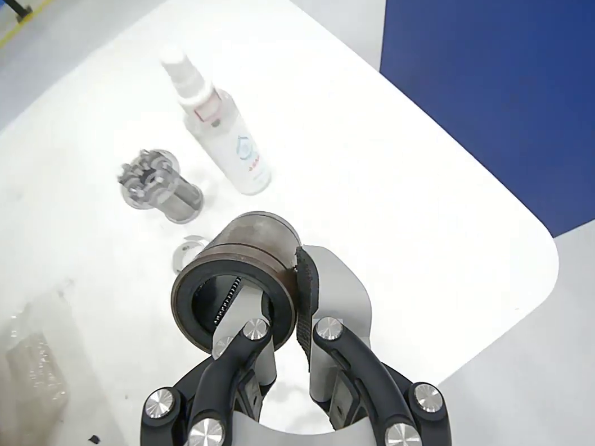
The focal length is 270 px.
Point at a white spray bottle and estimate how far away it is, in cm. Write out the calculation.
Pixel: (213, 119)
Edges: (190, 132), (237, 108)
Apparent size = √((237 − 190)² + (132 − 108)²) = 53 px
Physical size ≈ 3.7 cm
Depth = focal length × physical size ÷ apparent size = 270 × 3.7 ÷ 53 = 18.8 cm
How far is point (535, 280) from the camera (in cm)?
21.2
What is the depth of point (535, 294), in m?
0.209
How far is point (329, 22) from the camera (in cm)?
116.4
